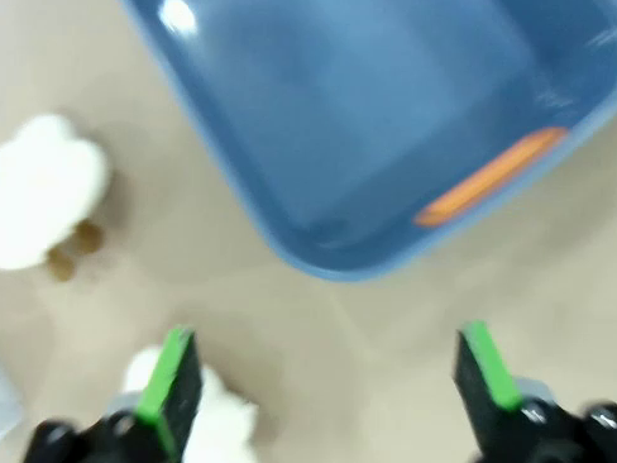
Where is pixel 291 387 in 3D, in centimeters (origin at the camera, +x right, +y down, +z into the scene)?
(-1.2, 10.1, 28.6)

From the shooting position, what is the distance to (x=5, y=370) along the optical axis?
0.939ft

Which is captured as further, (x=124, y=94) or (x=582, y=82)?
(x=124, y=94)

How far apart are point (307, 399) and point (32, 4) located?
0.369 meters

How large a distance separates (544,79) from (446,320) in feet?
0.557

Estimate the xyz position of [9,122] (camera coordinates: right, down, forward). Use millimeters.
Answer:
(-228, -80, 290)

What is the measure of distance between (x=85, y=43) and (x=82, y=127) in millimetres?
65

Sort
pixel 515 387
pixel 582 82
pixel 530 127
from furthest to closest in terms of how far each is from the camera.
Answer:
pixel 530 127, pixel 582 82, pixel 515 387

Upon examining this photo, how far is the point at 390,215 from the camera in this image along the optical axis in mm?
269

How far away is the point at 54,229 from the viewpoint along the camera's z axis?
0.826 ft

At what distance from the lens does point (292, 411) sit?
28.7cm

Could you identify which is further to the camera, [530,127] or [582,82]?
[530,127]

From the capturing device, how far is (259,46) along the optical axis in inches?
10.76

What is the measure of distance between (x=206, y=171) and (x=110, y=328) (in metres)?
0.124

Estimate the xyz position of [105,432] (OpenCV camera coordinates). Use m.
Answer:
(-0.048, 0.048, 0.094)

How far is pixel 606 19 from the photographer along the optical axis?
179 millimetres

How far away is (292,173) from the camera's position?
10.64 inches

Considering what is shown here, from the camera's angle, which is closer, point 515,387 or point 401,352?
point 515,387

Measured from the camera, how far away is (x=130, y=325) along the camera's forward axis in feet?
0.932

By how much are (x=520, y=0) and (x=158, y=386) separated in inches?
10.80

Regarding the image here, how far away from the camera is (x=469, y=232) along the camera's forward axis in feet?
0.922

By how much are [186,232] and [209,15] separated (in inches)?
5.60

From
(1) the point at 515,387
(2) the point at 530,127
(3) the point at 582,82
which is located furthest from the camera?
(2) the point at 530,127
